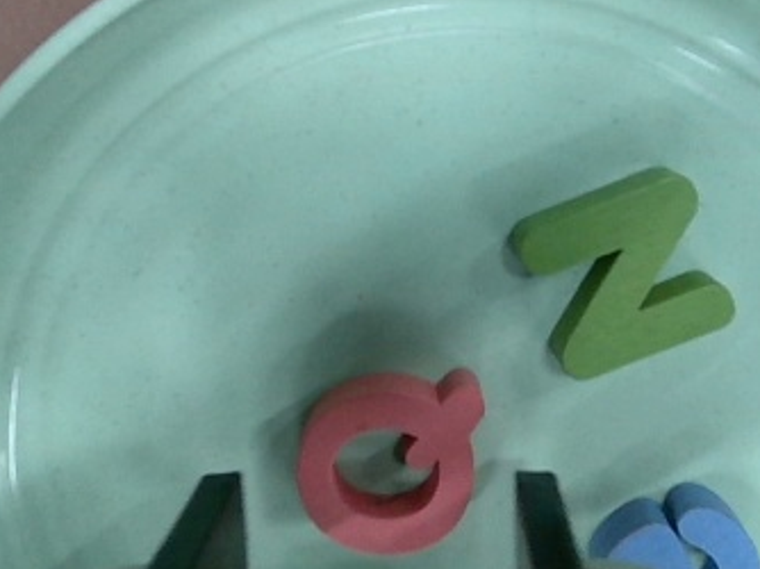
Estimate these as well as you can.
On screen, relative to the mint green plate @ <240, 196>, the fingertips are lower.
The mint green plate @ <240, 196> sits 2.5 in from the gripper's fingertips.
